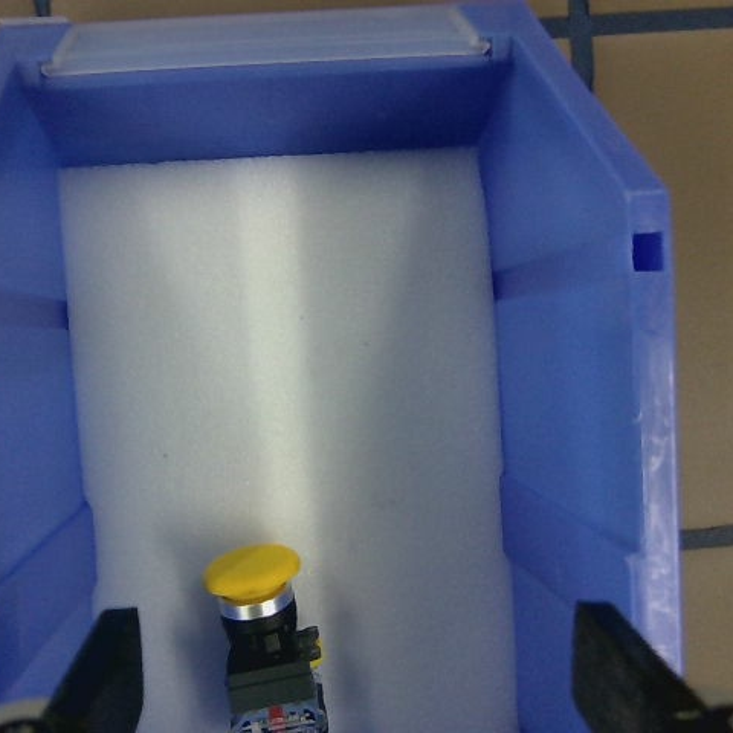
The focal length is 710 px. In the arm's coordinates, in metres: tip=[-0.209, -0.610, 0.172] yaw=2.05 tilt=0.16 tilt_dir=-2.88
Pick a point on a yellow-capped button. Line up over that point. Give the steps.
Yellow-capped button: at (245, 576)
Where the gripper would land: (320, 521)
Gap right in the image ~ -0.030 m
Gap up in the image ~ -0.017 m
Image right, in the arm's axes = (cos(yaw), sin(yaw)) = (cos(2.05), sin(2.05)) = (-0.461, 0.887)
Image up, in the arm's axes = (-sin(yaw), cos(yaw)) = (-0.887, -0.461)
Move = gap right * image right + gap up * image up = -0.030 * (-0.461, 0.887) + (-0.017) * (-0.887, -0.461) = (0.029, -0.019) m
New position = tip + move = (-0.209, -0.610) + (0.029, -0.019) = (-0.180, -0.629) m
Distance to move = sqrt(0.029**2 + (-0.019)**2) = 0.035 m
Lined up before the move (within 0.02 m)? 0.035 >= 0.02, so no
